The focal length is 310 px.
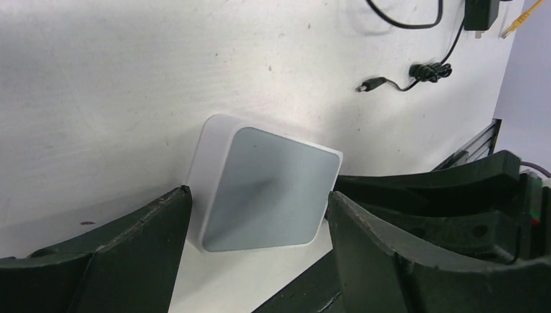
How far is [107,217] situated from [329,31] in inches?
6.71

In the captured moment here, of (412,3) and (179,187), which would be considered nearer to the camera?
(179,187)

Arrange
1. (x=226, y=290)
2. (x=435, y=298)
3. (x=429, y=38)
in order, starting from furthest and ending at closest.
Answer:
(x=429, y=38) > (x=226, y=290) > (x=435, y=298)

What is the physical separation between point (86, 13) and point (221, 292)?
0.170m

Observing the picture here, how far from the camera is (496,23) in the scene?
0.466 metres

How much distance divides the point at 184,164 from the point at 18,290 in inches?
4.19

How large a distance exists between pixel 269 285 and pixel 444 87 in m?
0.319

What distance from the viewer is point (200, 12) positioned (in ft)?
0.454

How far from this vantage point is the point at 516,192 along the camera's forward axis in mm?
169

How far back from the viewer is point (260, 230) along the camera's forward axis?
0.174 metres

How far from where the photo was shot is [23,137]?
0.343 feet

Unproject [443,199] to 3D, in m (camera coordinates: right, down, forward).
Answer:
(0.106, 0.027, 0.197)

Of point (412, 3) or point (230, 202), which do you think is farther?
point (412, 3)

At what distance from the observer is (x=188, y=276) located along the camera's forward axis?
176 mm

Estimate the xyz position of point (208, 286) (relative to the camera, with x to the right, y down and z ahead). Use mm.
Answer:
(-41, 80, 189)

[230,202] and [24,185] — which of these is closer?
[24,185]

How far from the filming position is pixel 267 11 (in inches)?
6.49

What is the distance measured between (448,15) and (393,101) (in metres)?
0.126

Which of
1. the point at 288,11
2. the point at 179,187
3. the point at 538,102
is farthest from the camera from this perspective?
the point at 538,102

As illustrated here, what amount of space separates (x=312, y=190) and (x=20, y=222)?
14.8 centimetres

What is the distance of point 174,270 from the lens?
12.7 cm

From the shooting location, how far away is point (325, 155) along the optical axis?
20.0 centimetres

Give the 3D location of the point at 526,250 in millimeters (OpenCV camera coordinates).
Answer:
(116, 43, 143)
